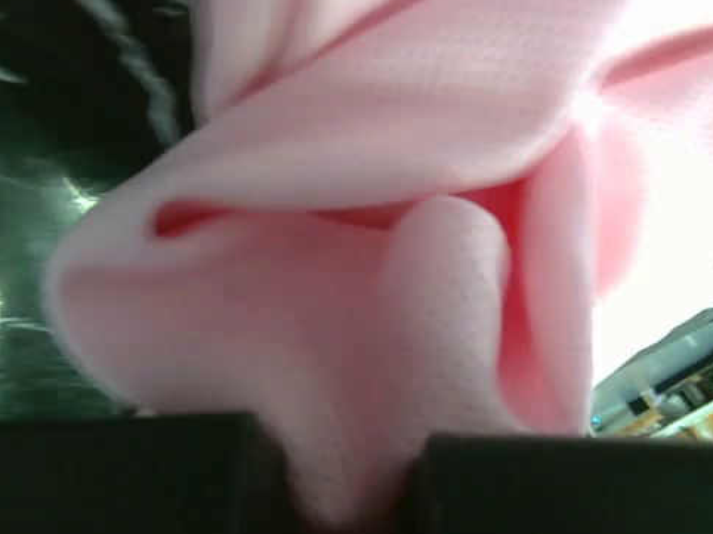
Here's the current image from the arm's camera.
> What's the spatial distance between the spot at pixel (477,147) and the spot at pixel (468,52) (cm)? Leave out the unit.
1.2
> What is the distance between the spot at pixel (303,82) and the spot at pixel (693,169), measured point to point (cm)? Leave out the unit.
6.6
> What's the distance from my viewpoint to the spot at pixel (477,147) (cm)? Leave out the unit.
7.6
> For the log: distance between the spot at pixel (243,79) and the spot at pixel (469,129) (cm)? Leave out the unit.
3.1
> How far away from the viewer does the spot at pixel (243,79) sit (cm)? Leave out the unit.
7.8
